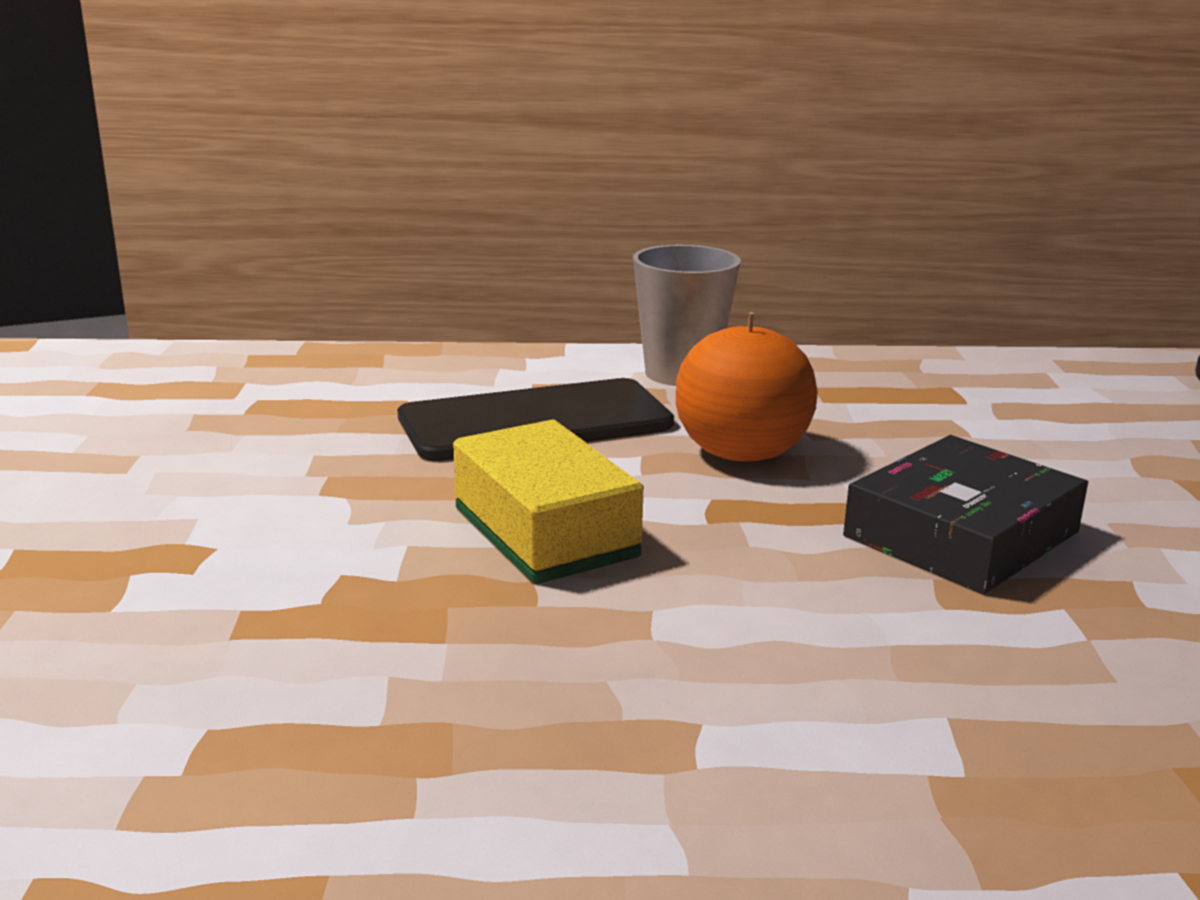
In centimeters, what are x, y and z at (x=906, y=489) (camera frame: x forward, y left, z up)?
(57.2, -14.2, -1.8)

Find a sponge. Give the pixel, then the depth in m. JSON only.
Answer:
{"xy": [548, 500], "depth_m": 0.534}

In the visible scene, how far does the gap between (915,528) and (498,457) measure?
0.634 feet

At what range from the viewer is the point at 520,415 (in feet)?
2.297

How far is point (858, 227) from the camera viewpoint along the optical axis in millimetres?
1124

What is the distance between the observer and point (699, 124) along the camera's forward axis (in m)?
1.084

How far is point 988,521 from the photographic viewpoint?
1.783 ft

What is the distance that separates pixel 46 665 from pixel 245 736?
98 mm

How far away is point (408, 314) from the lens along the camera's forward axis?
1.148 meters

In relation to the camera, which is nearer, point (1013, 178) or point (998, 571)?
point (998, 571)

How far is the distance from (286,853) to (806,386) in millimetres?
361

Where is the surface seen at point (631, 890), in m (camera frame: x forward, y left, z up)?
(0.375, -0.010, -0.134)

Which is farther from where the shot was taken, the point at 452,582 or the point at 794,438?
the point at 794,438

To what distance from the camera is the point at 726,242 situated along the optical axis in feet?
3.698

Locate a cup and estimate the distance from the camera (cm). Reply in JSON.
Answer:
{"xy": [681, 302], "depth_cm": 74.0}

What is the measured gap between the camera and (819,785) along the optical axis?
1.383ft

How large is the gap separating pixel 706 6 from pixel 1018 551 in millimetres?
655

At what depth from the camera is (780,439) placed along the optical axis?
0.639 m

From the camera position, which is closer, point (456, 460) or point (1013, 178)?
point (456, 460)
